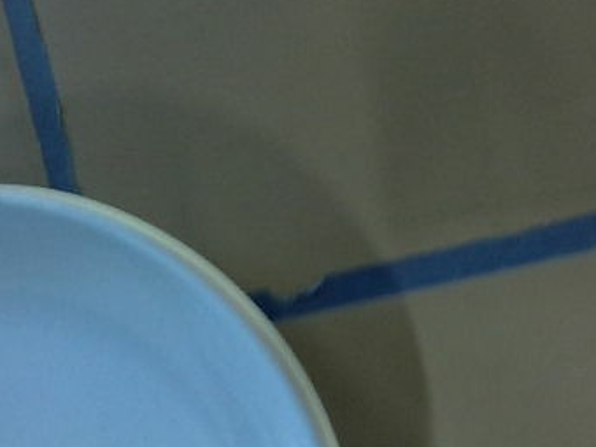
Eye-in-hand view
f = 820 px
1. How far away from the viewer does the spot at pixel (305,253) sit?
23.7 centimeters.
2. For this image, is the spot at pixel (188,418) less than 10 centimeters away from the camera?
Nope.
3. Does the gap between the lens and the spot at pixel (328,90) exceed 40 centimeters?
Nope.
4. How far does the spot at pixel (525,16) sit from the spot at pixel (409,183)?
5.5 centimeters.
5. So how far away from us is the spot at pixel (395,393) in this picture?
23.5 centimeters.
6. Need depth of the spot at pixel (525,16) from the camera.
22.2 centimeters.
